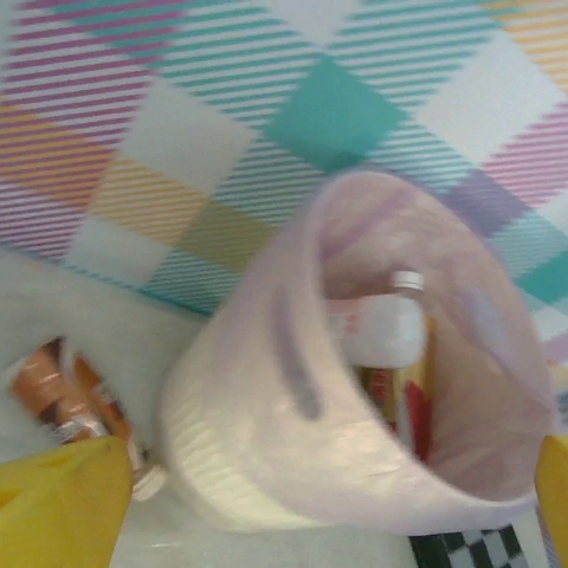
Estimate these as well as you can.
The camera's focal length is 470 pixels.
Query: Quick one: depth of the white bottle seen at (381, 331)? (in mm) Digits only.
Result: 335
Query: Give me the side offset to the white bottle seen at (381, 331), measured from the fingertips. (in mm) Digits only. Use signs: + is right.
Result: +37
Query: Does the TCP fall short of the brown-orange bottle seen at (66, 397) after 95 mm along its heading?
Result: Yes
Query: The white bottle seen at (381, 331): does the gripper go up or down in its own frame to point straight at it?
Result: down
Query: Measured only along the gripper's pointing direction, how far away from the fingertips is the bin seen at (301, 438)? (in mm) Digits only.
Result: 137
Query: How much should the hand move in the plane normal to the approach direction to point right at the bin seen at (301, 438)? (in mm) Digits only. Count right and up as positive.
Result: (-17, -127)
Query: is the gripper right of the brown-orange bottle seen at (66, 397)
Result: Yes
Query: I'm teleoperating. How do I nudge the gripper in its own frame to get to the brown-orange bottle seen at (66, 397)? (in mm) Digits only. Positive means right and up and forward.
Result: (-215, -175, +231)
